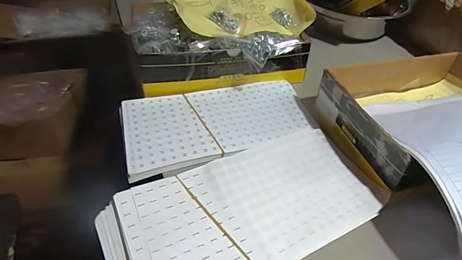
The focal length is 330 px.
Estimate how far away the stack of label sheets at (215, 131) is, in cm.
42.1
